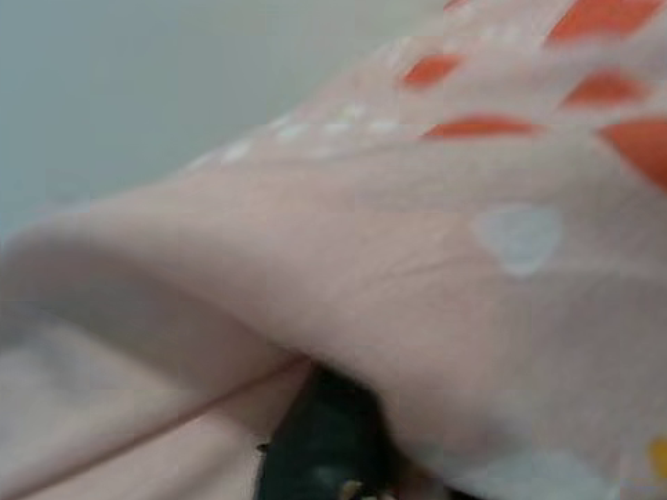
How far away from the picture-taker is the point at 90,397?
10.6cm

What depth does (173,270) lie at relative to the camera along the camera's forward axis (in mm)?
87

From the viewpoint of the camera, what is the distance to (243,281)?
3.04 inches

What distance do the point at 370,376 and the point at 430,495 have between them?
0.052 feet

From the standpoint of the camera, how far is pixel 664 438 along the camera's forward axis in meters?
0.06

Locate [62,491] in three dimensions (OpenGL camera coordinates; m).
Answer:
(-0.048, -0.043, -0.100)

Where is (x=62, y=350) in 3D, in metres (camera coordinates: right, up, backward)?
(-0.053, -0.020, -0.112)

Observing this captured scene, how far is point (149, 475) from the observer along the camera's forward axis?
0.10 metres

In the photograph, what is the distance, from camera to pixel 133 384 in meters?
0.10

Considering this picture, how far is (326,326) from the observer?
0.07 metres

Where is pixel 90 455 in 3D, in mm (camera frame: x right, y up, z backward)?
(-43, -37, -102)

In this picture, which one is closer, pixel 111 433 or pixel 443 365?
pixel 443 365

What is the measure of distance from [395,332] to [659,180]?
3.5cm

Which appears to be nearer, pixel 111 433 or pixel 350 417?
pixel 350 417

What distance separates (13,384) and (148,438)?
0.115ft

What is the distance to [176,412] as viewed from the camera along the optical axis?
0.330ft

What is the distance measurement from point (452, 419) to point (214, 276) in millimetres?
38

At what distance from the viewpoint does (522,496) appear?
0.06 meters

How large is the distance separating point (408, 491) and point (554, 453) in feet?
0.06

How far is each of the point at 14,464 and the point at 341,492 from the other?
7.6 cm
